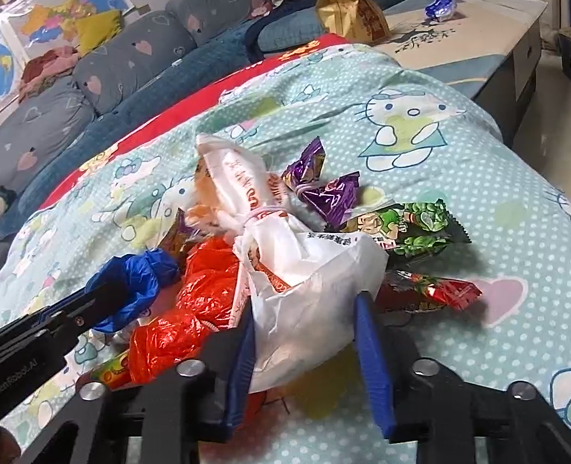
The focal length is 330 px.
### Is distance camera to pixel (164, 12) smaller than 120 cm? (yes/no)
No.

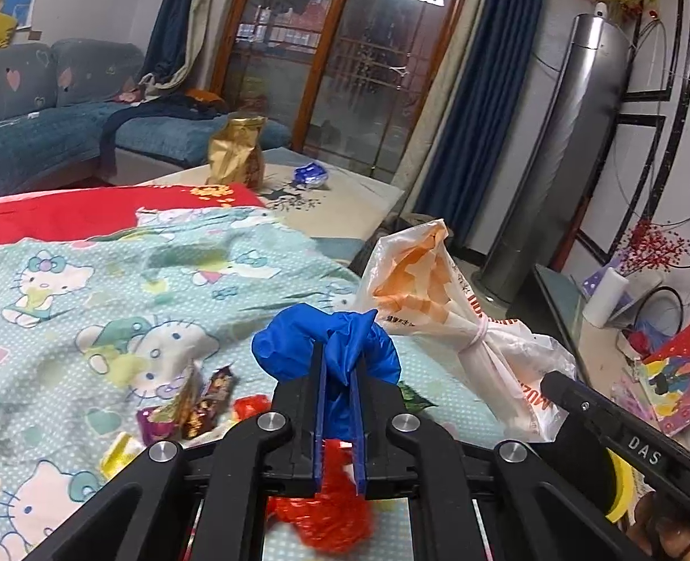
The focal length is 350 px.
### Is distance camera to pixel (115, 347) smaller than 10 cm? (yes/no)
No.

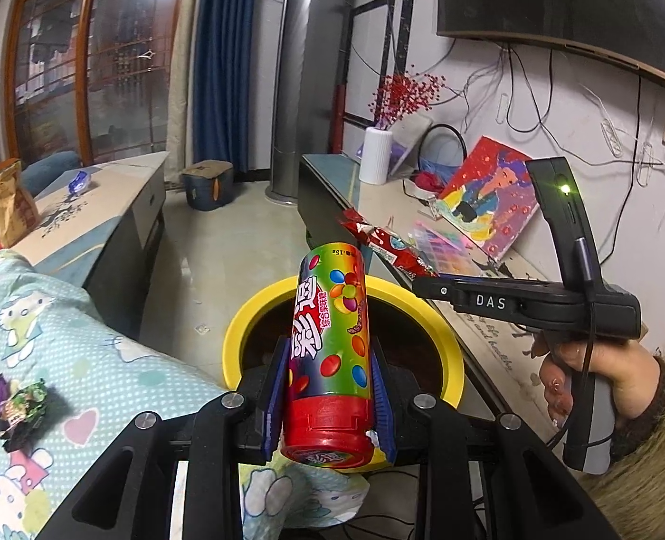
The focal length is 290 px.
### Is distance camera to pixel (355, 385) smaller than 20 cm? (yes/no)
Yes.

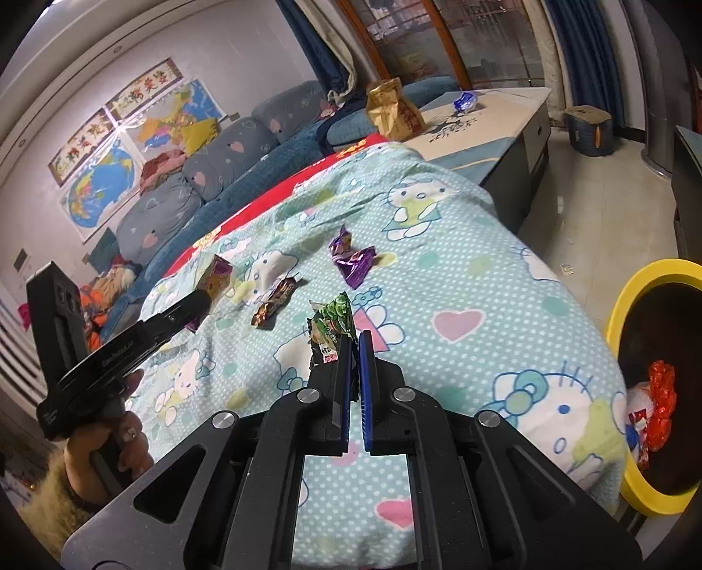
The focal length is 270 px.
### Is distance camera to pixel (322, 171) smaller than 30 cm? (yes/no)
No.

